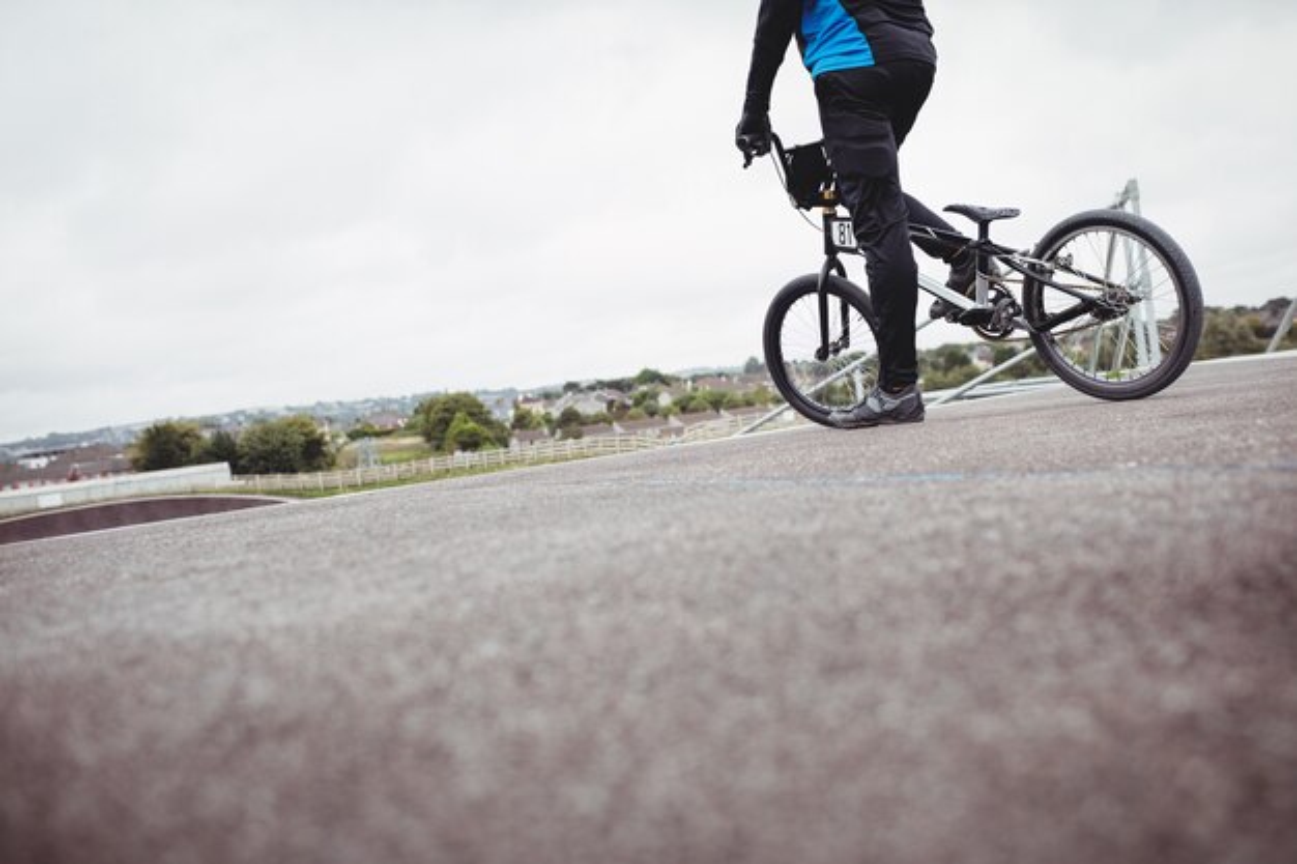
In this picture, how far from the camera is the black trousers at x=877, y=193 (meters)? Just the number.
2.157
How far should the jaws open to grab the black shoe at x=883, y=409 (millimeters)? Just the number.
101
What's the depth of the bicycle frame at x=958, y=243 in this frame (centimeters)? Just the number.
234.7
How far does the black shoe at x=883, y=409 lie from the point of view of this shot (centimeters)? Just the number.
234.8
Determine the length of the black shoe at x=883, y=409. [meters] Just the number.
0.267
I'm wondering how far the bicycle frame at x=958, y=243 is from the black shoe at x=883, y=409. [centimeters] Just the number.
50.9
